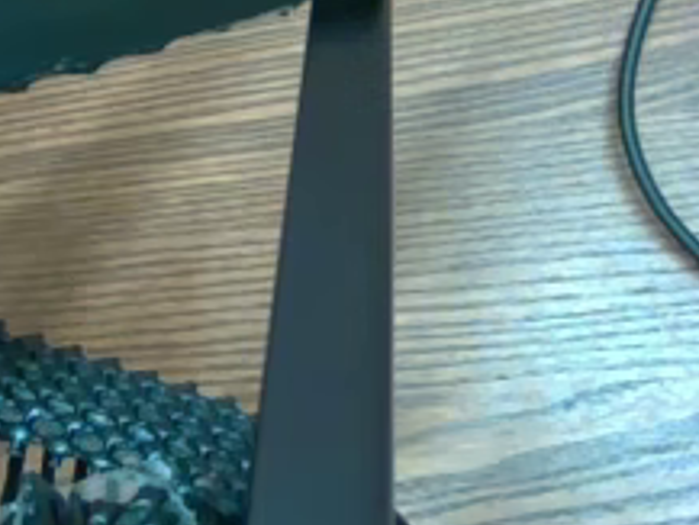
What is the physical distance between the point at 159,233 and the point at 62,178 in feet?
0.138

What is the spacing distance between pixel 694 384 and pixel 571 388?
33 mm

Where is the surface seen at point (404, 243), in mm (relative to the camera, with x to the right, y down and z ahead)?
(16, -7, 327)

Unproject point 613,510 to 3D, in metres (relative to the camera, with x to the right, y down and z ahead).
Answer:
(0.070, 0.066, 0.300)

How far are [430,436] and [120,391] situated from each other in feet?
0.554

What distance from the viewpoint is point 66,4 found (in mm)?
83

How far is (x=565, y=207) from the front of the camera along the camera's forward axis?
12.69 inches

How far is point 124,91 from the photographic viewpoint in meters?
0.356

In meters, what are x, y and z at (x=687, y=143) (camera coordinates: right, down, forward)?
(0.099, -0.036, 0.322)

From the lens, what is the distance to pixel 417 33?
0.345m

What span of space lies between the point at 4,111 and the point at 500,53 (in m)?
0.174

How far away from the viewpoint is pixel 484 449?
30.9 cm

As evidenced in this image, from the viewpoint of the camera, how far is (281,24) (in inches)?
13.97

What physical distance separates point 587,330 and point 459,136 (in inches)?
2.78

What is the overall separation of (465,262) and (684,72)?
89mm

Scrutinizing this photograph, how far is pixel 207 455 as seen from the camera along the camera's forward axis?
0.146 m

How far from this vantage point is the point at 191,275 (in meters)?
0.335

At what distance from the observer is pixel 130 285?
1.109 ft
